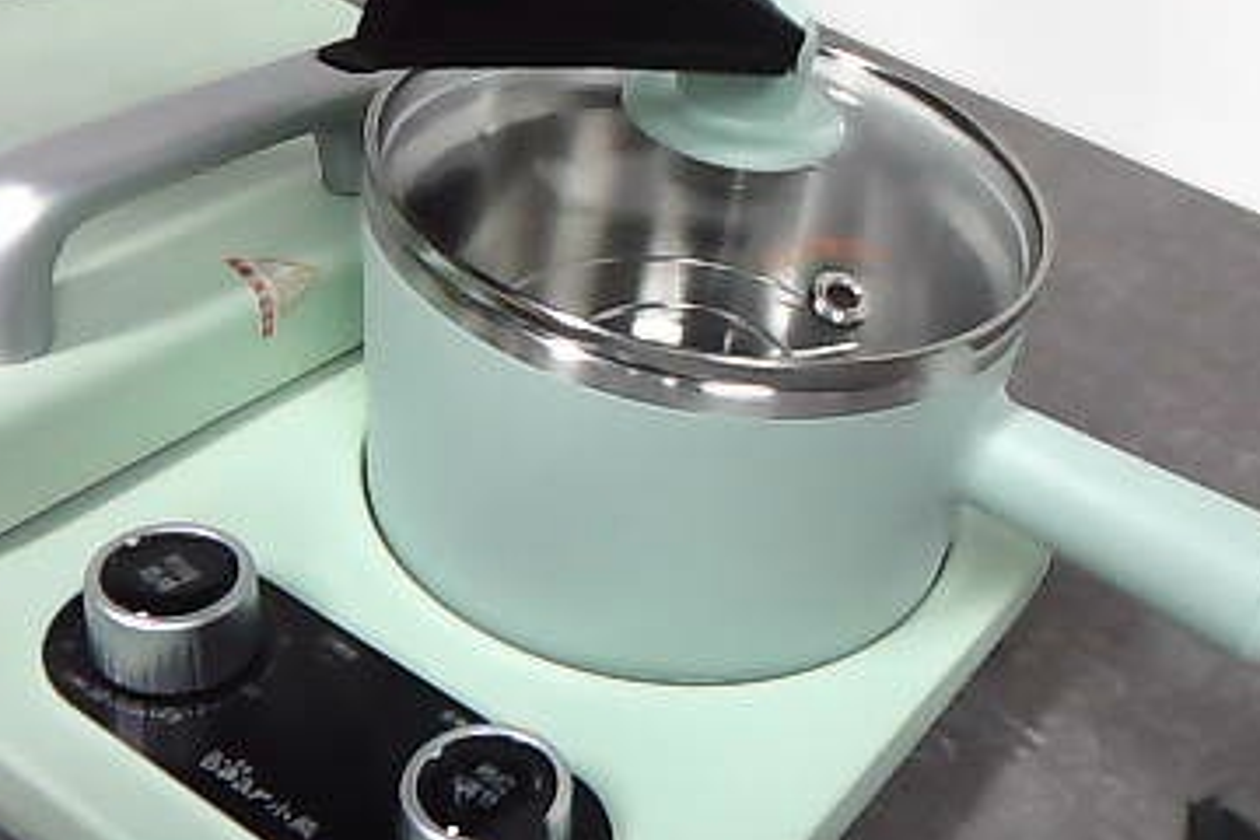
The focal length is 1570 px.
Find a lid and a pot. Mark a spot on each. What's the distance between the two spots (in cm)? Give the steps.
Lid: at (925, 295), depth ≈ 39.3 cm
Pot: at (691, 407), depth ≈ 32.0 cm
Gap in the image plane ≈ 5.9 cm
Depth gap = 39.3 - 32.0 = 7.3 cm
Total distance = √(gap in the image plane² + depth gap²) = √(5.9² + 7.3²) = 9.4 cm
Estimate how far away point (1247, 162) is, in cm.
76.9
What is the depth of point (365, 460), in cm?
41.0
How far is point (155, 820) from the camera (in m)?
0.314
